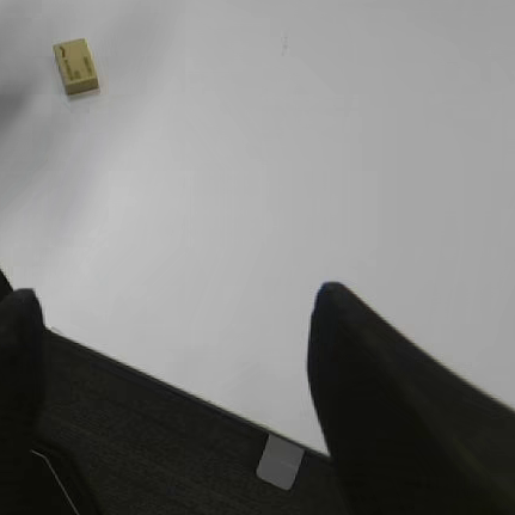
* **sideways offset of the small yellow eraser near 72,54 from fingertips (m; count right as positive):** -0.063
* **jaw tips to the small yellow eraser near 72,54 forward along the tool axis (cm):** 27.6
